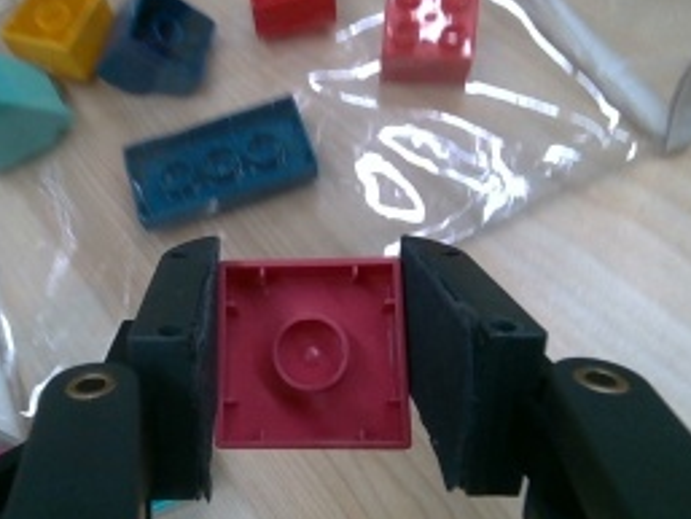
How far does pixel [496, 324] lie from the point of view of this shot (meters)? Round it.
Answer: Roughly 0.08 m.
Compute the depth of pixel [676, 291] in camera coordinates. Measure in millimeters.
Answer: Roughly 194 mm.
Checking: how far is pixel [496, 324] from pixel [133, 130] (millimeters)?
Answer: Roughly 181 mm.
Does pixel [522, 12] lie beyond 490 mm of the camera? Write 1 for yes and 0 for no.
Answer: 0
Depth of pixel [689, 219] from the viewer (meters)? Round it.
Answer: Roughly 0.20 m.
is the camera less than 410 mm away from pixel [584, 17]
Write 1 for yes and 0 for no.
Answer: 1
